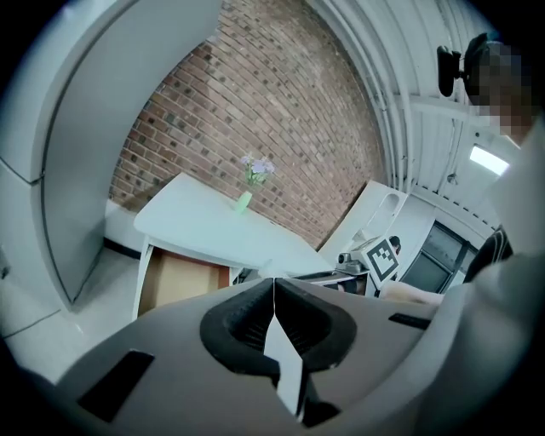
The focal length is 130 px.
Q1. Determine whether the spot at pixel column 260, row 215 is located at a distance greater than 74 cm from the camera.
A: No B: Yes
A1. B: Yes

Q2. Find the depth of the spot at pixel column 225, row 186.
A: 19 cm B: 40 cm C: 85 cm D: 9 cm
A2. C: 85 cm

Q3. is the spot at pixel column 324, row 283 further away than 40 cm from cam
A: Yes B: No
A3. B: No

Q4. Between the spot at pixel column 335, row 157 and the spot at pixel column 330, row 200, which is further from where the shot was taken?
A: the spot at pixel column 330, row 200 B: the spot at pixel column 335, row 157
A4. A: the spot at pixel column 330, row 200

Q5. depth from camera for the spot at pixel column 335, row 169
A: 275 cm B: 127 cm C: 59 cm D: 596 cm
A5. B: 127 cm

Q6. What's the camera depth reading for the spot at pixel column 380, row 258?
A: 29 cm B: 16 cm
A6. B: 16 cm

